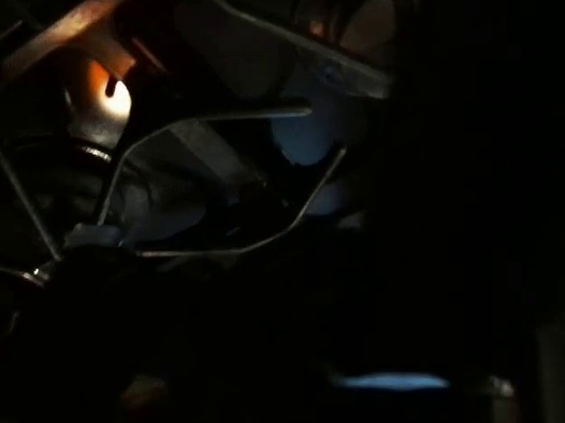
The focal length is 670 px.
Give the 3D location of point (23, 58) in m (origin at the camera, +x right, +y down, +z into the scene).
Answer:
(-0.126, -0.075, 0.307)

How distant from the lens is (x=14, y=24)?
0.974 ft

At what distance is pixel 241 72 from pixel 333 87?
51mm

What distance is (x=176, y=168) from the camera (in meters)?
0.399

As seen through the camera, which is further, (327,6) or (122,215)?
(122,215)

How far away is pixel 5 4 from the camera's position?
286 millimetres

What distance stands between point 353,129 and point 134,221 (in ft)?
0.493

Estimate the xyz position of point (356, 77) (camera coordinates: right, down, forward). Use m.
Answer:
(0.038, -0.072, 0.357)

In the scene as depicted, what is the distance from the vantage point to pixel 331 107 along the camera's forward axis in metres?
0.378

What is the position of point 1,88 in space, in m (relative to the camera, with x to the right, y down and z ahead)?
(-0.141, -0.062, 0.315)

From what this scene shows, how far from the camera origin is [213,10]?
0.321 metres

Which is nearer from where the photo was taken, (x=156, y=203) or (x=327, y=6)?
(x=327, y=6)

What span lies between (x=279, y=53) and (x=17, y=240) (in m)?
0.204

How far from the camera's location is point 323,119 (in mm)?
385

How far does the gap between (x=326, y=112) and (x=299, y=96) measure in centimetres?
2.3

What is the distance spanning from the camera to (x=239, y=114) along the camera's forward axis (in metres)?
0.357

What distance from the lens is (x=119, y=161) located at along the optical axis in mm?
334

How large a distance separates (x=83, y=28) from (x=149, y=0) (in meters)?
0.035

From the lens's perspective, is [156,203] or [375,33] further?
[156,203]

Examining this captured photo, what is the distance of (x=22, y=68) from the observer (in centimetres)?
31.0
